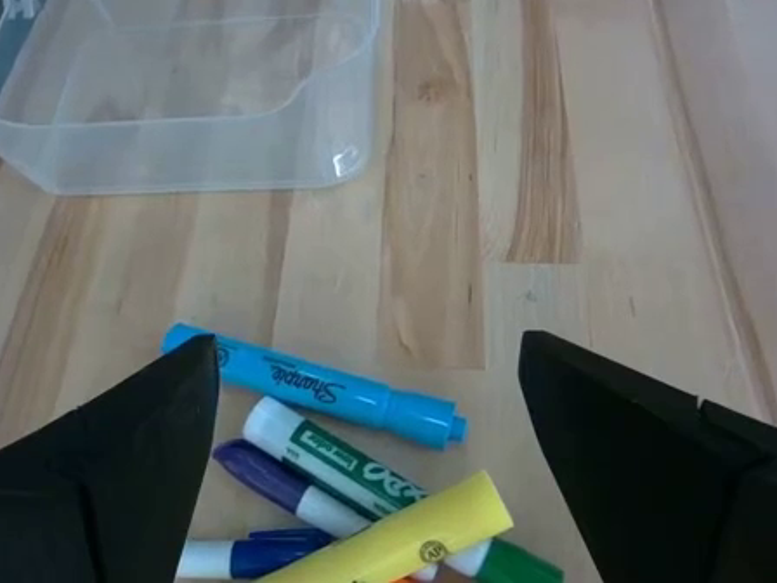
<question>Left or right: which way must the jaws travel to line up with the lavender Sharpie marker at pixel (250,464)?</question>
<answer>Left, no doubt.</answer>
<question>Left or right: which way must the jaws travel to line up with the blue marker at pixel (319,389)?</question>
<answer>Left, no doubt.</answer>
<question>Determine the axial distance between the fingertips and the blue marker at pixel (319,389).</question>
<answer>The blue marker at pixel (319,389): 8.5 cm.</answer>
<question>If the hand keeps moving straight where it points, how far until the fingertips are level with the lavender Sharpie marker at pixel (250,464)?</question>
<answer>7.1 cm ahead.</answer>
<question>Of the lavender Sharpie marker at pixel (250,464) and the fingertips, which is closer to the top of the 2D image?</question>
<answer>The fingertips are nearer the top of the 2D image than the lavender Sharpie marker at pixel (250,464).</answer>
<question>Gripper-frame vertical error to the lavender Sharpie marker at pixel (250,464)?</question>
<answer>Move the gripper 8.3 cm down.</answer>
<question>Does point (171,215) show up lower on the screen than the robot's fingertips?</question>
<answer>No.</answer>
